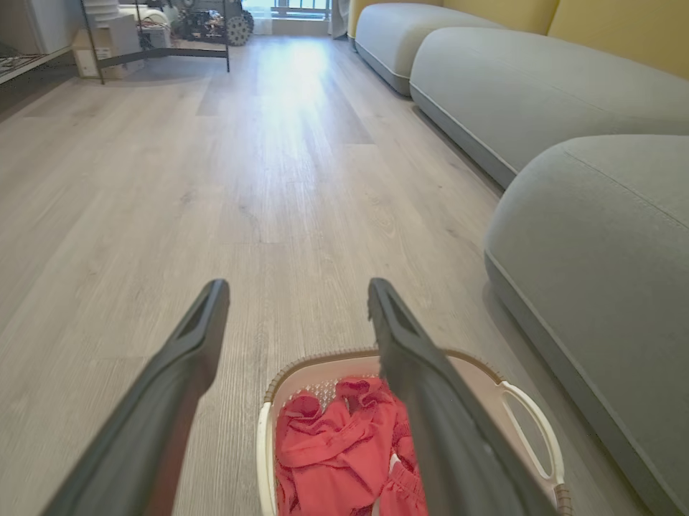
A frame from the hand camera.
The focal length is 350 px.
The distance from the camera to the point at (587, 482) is 52.2 cm.
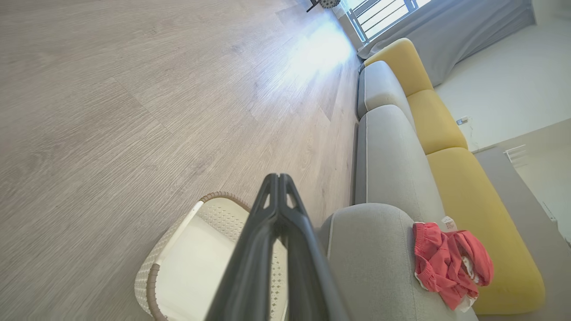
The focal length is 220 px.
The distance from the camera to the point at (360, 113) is 194.1 cm.
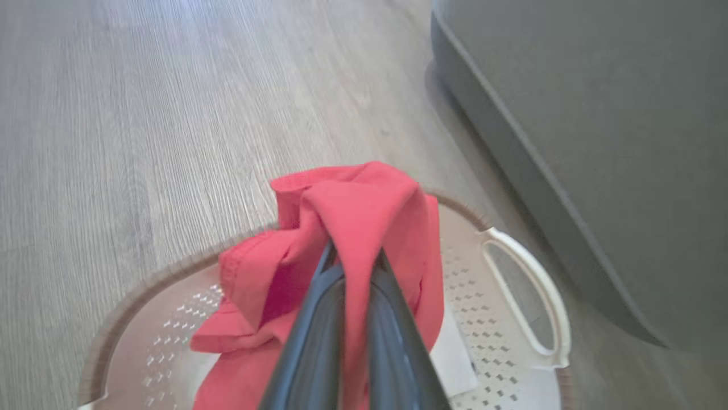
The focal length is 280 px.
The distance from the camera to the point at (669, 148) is 21.9 cm.
